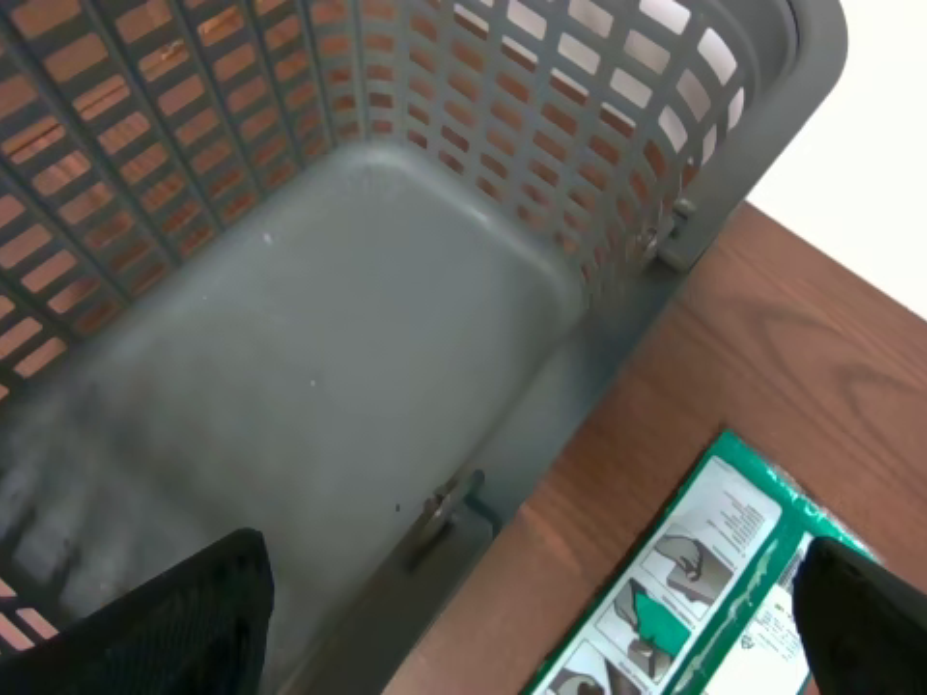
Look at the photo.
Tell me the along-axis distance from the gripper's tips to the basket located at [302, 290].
Around 34 centimeters.
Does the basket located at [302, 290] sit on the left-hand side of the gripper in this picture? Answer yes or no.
Yes.
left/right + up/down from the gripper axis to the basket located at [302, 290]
17 centimeters left / 9 centimeters down.
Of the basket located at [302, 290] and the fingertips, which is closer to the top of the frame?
The basket located at [302, 290].
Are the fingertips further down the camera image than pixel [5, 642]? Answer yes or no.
No.
